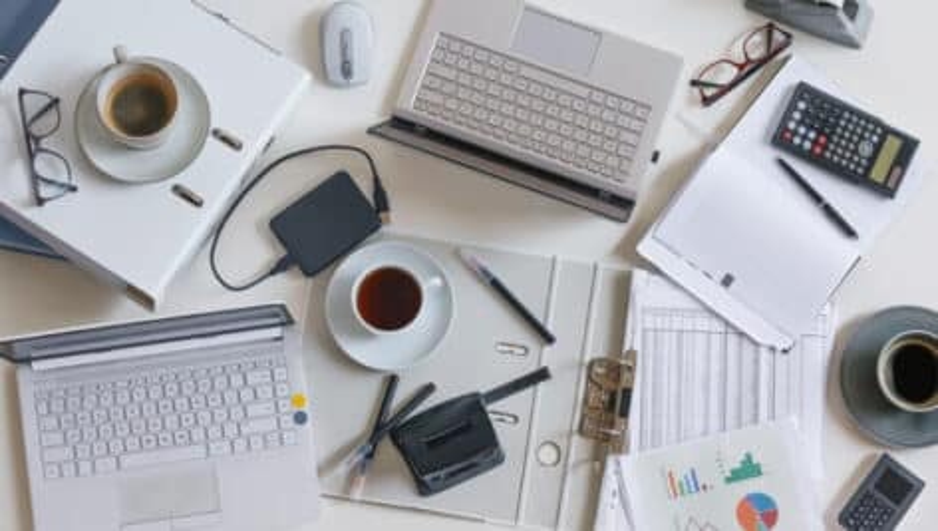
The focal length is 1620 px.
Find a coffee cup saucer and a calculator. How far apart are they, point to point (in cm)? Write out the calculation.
Coffee cup saucer: pixel (146, 158), depth ~ 175.3 cm
Calculator: pixel (845, 140), depth ~ 191.1 cm
Difference in the image plane ~ 79.5 cm
Depth difference = 191.1 - 175.3 = 15.8 cm
Distance = sqrt(difference in the image plane**2 + depth difference**2) = sqrt(79.5**2 + 15.8**2) = 81.1 cm
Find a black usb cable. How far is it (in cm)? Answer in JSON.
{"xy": [263, 176], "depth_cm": 188.4}
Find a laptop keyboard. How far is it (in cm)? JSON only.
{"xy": [165, 416], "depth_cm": 183.9}
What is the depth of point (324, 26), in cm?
190.3
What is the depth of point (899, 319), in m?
1.891
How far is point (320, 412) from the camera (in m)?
1.847
